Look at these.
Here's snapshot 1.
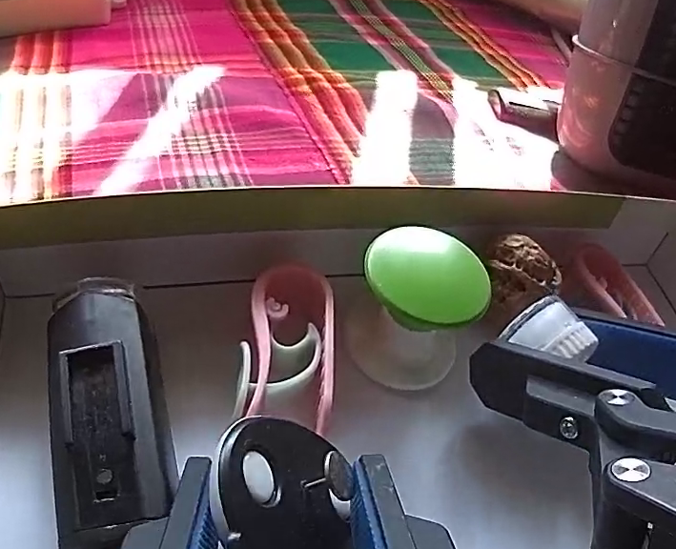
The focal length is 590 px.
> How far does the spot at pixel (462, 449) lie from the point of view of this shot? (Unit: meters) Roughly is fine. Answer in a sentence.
The spot at pixel (462, 449) is at a depth of 0.15 meters.
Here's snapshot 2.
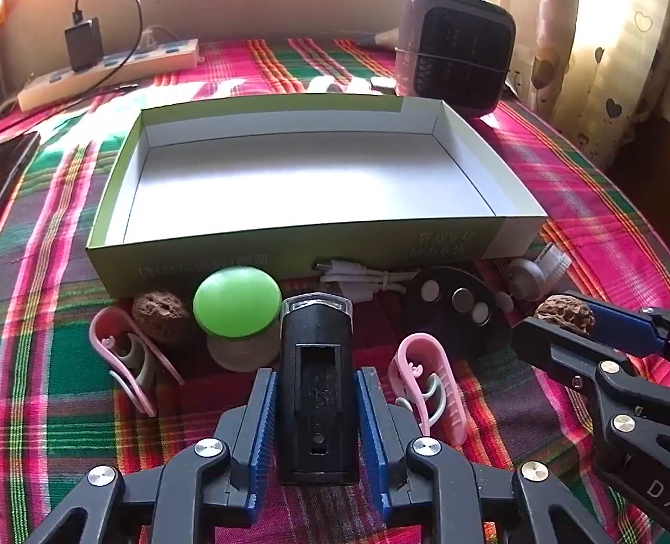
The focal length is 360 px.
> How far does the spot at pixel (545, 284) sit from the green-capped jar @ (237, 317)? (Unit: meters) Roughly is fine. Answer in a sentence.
A string stretched from the green-capped jar @ (237, 317) to the spot at pixel (545, 284) would measure 0.16 meters.
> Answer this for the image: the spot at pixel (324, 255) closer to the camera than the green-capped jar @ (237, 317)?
no
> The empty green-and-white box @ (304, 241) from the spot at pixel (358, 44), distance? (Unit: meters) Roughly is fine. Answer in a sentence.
Taking depth into account, the empty green-and-white box @ (304, 241) and the spot at pixel (358, 44) are 0.48 meters apart.
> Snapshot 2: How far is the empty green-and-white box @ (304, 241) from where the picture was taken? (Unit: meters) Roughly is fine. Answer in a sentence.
The picture puts the empty green-and-white box @ (304, 241) at a depth of 0.15 meters.
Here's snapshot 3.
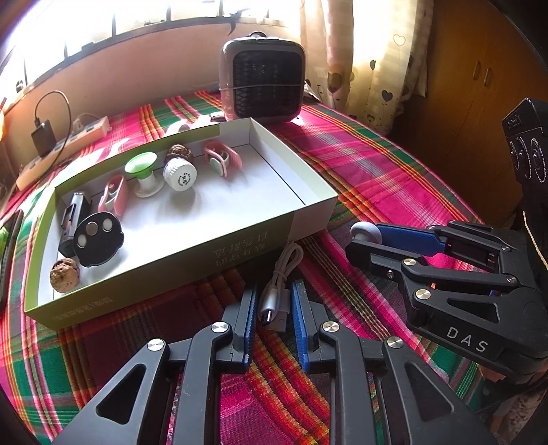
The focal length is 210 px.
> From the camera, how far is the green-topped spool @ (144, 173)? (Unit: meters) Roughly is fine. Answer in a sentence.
Relative to the camera, the green-topped spool @ (144, 173) sits at a depth of 0.15 meters.
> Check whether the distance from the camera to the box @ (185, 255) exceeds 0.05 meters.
yes
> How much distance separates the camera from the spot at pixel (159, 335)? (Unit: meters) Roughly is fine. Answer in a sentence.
Seen from the camera, the spot at pixel (159, 335) lies at a depth of 0.10 meters.
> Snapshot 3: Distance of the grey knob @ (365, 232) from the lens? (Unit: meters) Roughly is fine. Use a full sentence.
The distance between the camera and the grey knob @ (365, 232) comes out to 0.14 meters.
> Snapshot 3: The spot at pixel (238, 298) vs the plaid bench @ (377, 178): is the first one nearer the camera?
yes
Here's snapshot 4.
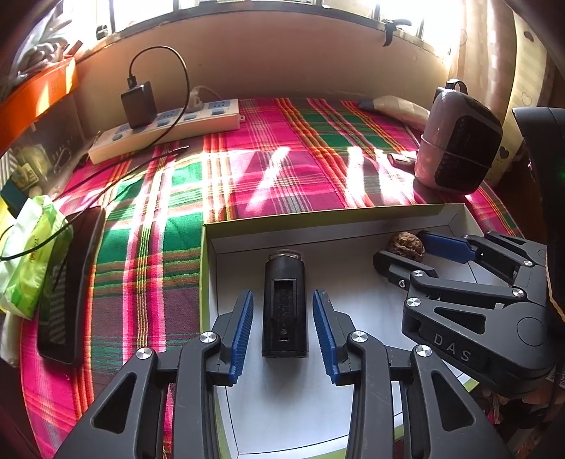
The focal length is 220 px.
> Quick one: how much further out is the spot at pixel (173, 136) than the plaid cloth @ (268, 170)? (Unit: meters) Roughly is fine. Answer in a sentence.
The distance from the camera to the spot at pixel (173, 136) minus the distance to the plaid cloth @ (268, 170) comes out to 0.03 meters.
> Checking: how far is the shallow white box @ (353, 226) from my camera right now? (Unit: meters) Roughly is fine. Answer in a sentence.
Looking through the camera, the shallow white box @ (353, 226) is about 0.16 meters away.
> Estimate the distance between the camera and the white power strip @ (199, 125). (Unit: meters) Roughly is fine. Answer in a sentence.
Relative to the camera, the white power strip @ (199, 125) sits at a depth of 0.25 meters.
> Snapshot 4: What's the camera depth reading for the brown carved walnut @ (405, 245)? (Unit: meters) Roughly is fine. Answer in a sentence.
The distance between the lens and the brown carved walnut @ (405, 245) is 0.14 meters.
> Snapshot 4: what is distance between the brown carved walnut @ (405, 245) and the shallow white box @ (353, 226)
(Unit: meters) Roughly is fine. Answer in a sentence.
The distance of the brown carved walnut @ (405, 245) from the shallow white box @ (353, 226) is about 0.04 meters.
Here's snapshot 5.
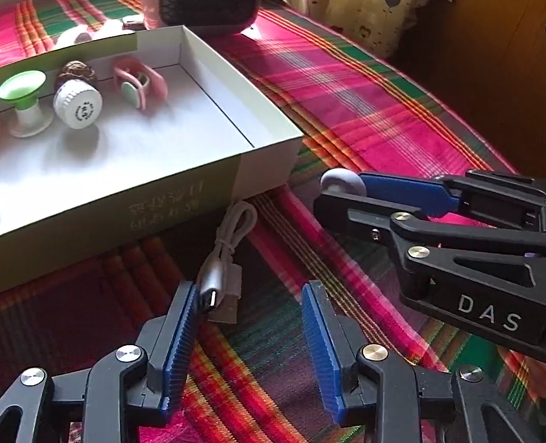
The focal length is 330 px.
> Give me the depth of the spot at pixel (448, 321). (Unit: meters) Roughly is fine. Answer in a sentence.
In camera coordinates, the spot at pixel (448, 321) has a depth of 0.09 meters.
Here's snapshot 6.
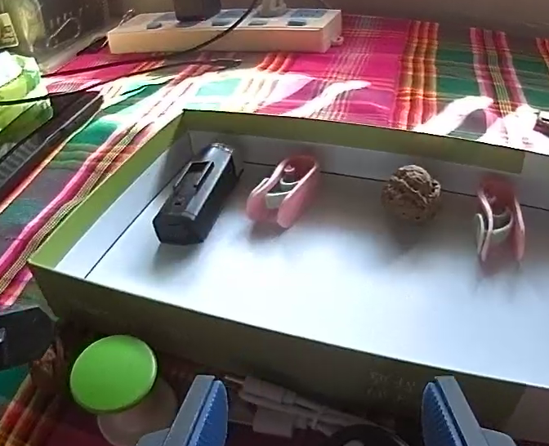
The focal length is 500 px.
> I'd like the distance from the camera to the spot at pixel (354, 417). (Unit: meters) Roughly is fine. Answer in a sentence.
The spot at pixel (354, 417) is at a depth of 0.16 meters.
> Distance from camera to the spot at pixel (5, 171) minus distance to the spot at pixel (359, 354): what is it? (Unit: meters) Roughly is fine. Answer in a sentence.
From the viewpoint, the spot at pixel (5, 171) is farther than the spot at pixel (359, 354) by approximately 0.18 meters.
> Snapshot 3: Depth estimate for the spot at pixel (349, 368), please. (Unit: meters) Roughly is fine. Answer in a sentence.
The estimated depth of the spot at pixel (349, 368) from the camera is 0.05 meters.
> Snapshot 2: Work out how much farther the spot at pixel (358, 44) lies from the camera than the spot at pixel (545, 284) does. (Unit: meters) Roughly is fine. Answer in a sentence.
Seen from the camera, the spot at pixel (358, 44) lies further off than the spot at pixel (545, 284) by about 0.32 meters.
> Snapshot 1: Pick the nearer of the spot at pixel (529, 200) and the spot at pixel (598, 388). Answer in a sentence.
Between the spot at pixel (529, 200) and the spot at pixel (598, 388), the lens is nearest to the spot at pixel (598, 388).
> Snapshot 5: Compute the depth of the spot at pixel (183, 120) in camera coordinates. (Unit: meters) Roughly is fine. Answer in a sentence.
The estimated depth of the spot at pixel (183, 120) from the camera is 0.19 meters.
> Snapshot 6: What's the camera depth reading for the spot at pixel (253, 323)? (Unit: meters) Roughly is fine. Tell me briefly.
The depth of the spot at pixel (253, 323) is 0.16 meters.
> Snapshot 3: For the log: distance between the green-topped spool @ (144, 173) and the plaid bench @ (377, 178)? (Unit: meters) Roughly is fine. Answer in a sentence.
The segment joining the green-topped spool @ (144, 173) and the plaid bench @ (377, 178) has a length of 0.24 meters.
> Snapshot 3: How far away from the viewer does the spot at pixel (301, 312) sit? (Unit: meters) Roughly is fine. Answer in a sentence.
Measured from the camera, the spot at pixel (301, 312) is 0.09 meters away.
